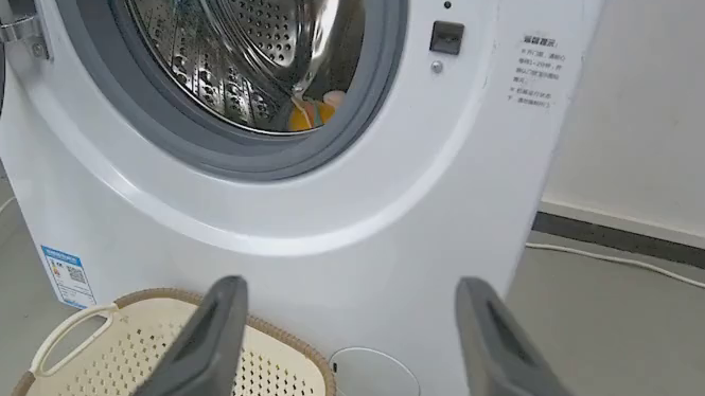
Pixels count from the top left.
The 3D distance between pixel 508,201 and the washer at 297,225 comes to 0.216 m.
The 3D distance between pixel 294,160 and pixel 221,345 comes to 0.424 m.
The 3D distance between pixel 284,61 and pixel 606,70 comes to 0.519 m.
